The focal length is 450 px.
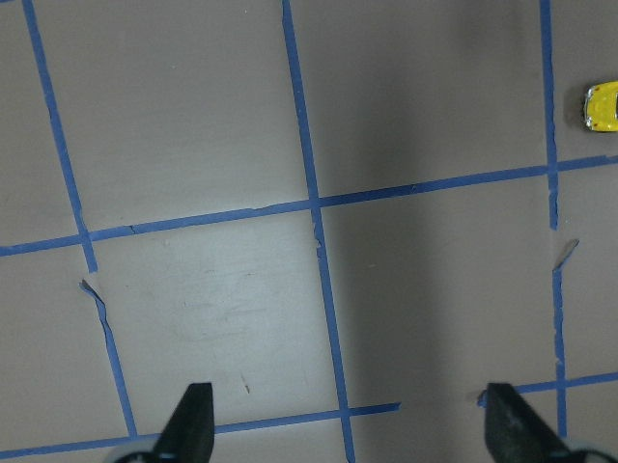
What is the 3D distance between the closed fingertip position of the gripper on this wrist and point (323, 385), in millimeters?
356

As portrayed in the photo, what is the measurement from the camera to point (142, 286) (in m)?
0.47

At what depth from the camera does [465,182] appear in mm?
451

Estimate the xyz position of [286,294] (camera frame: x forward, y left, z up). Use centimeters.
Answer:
(47.6, 2.9, -6.8)

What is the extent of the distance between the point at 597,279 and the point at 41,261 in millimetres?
587

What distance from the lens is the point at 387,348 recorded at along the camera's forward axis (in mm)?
488

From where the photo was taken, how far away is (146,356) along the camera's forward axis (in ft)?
1.61

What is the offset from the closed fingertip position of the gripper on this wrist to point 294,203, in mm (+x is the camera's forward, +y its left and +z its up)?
(296, 31, 87)

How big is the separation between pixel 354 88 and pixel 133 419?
1.428 ft

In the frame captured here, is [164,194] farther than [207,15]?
Yes

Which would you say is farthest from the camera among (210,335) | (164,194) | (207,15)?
(210,335)

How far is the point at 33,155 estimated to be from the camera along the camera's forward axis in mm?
447

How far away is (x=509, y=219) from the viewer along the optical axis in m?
0.46

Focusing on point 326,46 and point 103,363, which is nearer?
point 326,46

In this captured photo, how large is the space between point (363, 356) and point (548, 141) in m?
0.29

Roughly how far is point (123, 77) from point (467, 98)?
0.34 meters

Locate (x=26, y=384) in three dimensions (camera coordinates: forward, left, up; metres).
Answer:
(0.498, 0.321, -0.172)

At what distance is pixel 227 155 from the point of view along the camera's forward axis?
0.45 m

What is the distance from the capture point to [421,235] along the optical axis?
46.2 cm

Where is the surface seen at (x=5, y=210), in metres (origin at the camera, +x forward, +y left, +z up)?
(0.459, 0.318, 0.021)

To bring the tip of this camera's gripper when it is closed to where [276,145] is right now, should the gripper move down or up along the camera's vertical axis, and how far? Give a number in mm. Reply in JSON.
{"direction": "up", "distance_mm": 144}

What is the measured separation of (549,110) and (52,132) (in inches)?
19.35

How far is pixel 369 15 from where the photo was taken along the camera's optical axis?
0.42 m

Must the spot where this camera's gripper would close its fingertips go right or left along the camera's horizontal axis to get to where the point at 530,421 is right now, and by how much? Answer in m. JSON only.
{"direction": "right", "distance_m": 0.046}

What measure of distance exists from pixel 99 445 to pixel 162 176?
1.060 feet

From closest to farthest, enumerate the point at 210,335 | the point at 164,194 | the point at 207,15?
the point at 207,15
the point at 164,194
the point at 210,335
